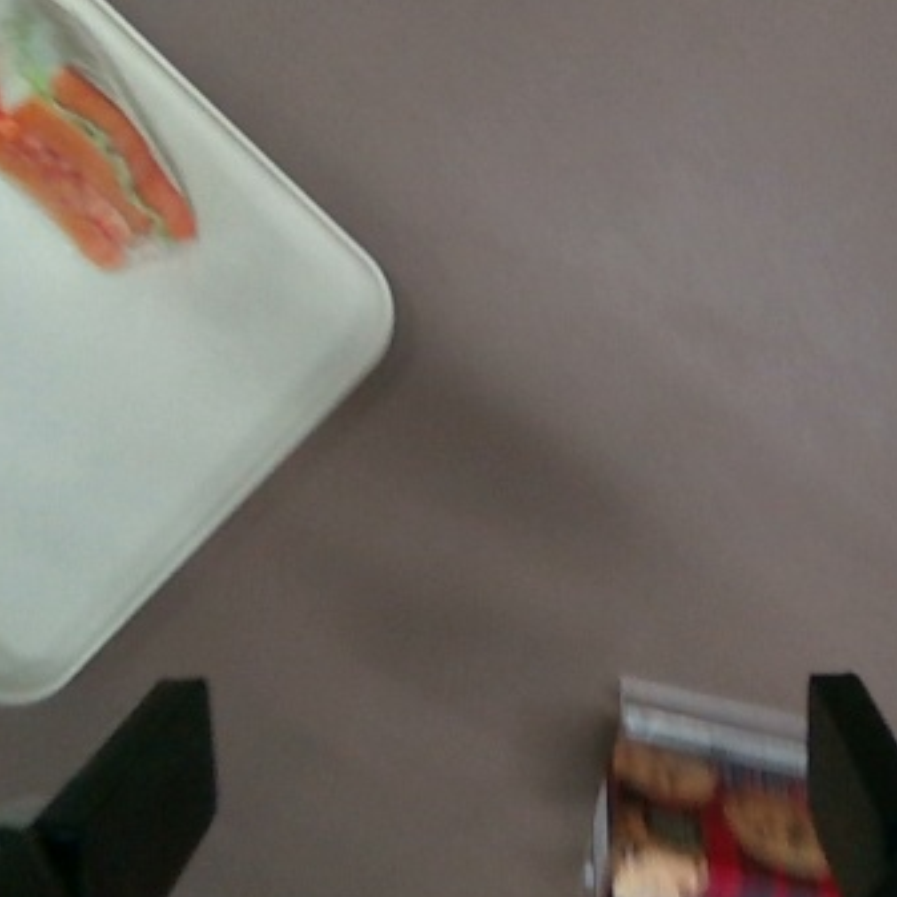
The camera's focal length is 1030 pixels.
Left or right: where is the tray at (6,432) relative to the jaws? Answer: Left.
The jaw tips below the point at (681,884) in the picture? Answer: No.
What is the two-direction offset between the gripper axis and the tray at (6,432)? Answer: 25.2 cm to the left, then 3.0 cm down.
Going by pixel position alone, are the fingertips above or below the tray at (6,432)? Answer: Below.
